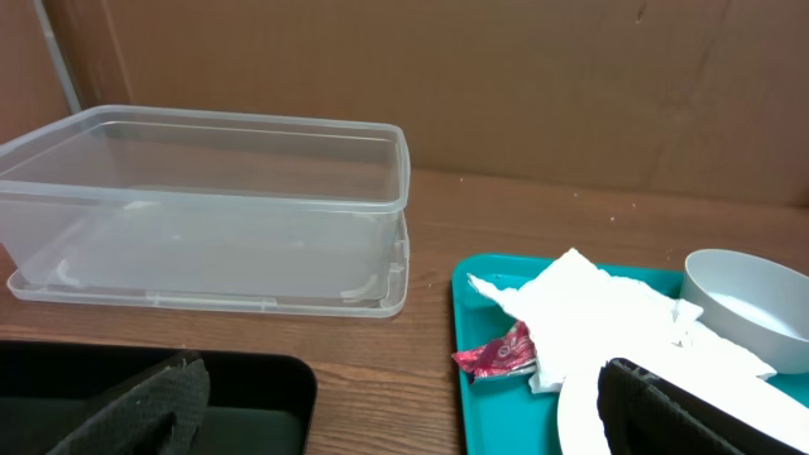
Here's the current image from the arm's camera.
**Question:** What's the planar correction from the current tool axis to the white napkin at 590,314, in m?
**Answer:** Right: 0.150 m, down: 0.137 m

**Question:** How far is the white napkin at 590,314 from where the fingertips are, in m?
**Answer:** Approximately 0.285 m

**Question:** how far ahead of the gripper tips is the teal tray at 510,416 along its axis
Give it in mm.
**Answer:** Approximately 117 mm

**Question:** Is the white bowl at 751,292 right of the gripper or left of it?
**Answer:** Right

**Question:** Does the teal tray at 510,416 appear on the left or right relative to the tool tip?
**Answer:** Right

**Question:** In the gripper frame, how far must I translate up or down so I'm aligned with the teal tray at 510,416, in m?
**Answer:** Down: 0.157 m

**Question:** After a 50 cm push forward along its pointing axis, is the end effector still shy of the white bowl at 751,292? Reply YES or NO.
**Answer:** NO

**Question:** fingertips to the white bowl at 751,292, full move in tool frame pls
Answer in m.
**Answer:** Right: 0.322 m, down: 0.148 m, forward: 0.245 m

